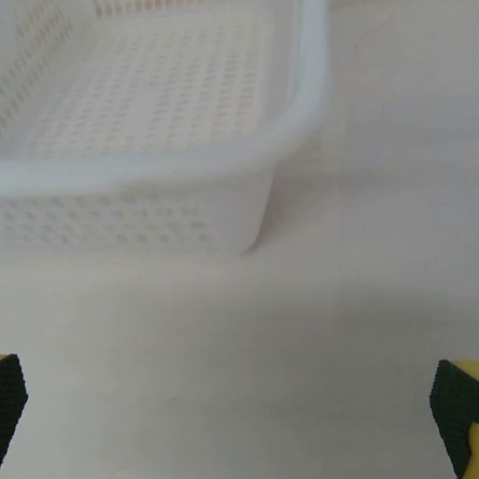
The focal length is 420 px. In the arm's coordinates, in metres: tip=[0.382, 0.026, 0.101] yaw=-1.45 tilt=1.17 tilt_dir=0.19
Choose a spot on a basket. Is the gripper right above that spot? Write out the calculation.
Basket: at (93, 109)
Going straight down, the gripper lands at: (265, 463)
Offset right in the picture ≈ -0.118 m
Offset up in the picture ≈ 0.246 m
Picture right, in the arm's axes = (cos(yaw), sin(yaw)) = (cos(-1.45), sin(-1.45)) = (0.121, -0.993)
Picture up, in the arm's axes = (-sin(yaw), cos(yaw)) = (0.993, 0.121)
Move = offset right · picture right + offset up · picture up = -0.118 · (0.121, -0.993) + 0.246 · (0.993, 0.121) = (0.230, 0.147) m
New position = tip + move = (0.382, 0.026) + (0.230, 0.147) = (0.612, 0.173) m
Length of the move = √(0.230² + 0.147²) = 0.273 m
Lined up (within 0.02 m)? 0.273 ≥ 0.02, so no
